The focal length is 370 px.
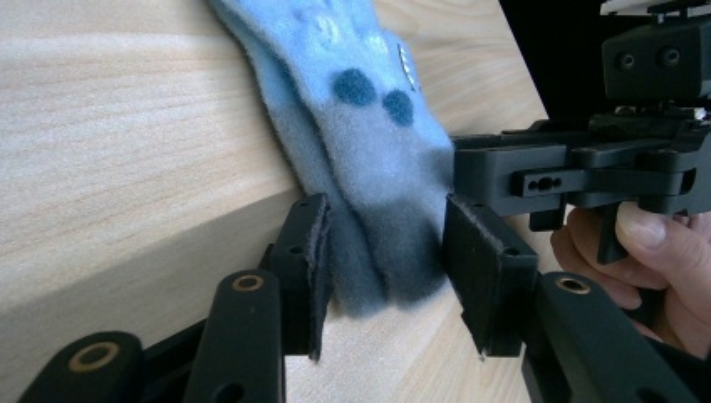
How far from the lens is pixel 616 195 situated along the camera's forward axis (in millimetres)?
131

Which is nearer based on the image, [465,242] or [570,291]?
[570,291]

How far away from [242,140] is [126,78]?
0.031 meters

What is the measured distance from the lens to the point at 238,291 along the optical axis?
6.3 centimetres

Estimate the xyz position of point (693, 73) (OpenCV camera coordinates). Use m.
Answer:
(0.141, -0.054, 0.152)

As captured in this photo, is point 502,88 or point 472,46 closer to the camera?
point 472,46

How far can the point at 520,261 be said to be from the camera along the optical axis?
0.068 meters

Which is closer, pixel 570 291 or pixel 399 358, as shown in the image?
pixel 570 291

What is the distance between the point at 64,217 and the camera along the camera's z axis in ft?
0.231

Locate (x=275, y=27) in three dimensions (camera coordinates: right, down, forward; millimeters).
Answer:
(-22, -49, 102)

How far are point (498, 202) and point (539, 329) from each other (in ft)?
0.170

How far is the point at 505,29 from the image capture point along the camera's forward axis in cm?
34.8

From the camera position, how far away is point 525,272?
69 mm

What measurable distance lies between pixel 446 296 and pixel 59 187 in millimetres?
134

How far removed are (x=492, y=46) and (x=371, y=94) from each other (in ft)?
0.782

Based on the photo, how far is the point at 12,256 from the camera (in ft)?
0.210

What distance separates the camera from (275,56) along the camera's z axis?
4.09 inches

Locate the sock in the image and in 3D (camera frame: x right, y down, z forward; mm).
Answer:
[369, 143], at (4, -17, 108)
